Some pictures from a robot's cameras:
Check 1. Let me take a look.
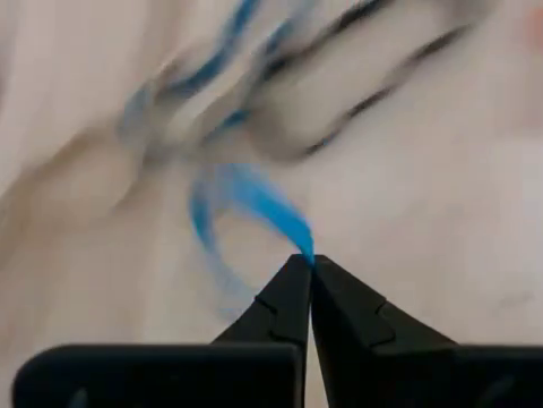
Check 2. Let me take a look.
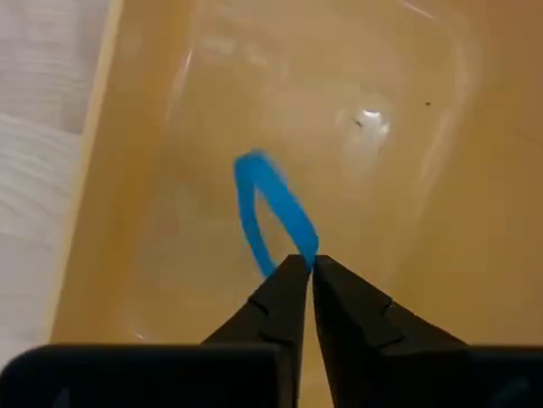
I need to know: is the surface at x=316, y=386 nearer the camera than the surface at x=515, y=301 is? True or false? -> false
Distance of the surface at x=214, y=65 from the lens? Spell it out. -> thirteen centimetres
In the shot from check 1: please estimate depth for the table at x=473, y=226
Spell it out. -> twenty centimetres
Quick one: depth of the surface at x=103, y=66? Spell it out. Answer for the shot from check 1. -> twenty centimetres
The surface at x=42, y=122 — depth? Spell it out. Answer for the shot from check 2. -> thirteen centimetres
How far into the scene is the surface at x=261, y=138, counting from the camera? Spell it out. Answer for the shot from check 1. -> twenty centimetres
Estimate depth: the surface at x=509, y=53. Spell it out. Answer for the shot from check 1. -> twenty-two centimetres
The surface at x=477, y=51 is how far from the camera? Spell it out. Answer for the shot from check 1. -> twenty-two centimetres
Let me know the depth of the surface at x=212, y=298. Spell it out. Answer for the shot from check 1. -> nineteen centimetres
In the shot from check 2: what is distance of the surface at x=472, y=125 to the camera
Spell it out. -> fourteen centimetres
